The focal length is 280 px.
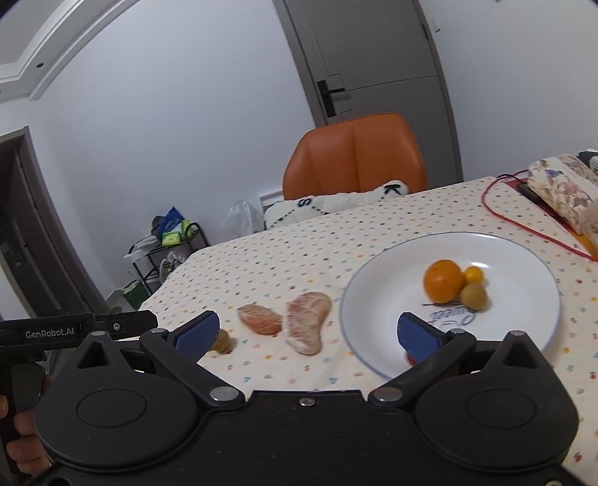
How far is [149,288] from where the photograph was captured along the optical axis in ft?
6.559

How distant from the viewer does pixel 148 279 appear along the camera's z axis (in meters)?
2.053

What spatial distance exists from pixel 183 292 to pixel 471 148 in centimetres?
165.0

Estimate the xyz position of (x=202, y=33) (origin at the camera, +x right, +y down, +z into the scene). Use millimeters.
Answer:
(-675, -1388, 1318)

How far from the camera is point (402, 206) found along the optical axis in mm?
504

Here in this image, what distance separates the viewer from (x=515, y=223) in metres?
0.319

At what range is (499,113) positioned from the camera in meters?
0.948

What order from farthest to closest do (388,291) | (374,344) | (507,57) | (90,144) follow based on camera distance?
(90,144), (507,57), (388,291), (374,344)

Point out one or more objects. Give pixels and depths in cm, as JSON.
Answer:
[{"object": "brown fruit", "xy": [474, 295], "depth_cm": 22.1}, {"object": "small yellow fruit", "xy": [473, 276], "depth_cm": 24.4}]

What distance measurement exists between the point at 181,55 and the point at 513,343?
205.9 centimetres

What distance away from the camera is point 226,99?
154.3 cm

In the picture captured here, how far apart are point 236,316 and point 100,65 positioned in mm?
2353

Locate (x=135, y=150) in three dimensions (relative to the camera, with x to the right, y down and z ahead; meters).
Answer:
(-1.275, -0.719, 1.705)

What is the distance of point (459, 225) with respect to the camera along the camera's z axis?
1.239 ft

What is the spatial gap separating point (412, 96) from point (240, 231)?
4.508ft

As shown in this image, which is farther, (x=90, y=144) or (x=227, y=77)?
(x=90, y=144)

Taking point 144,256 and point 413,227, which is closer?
point 413,227

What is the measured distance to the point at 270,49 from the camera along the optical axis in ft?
4.544
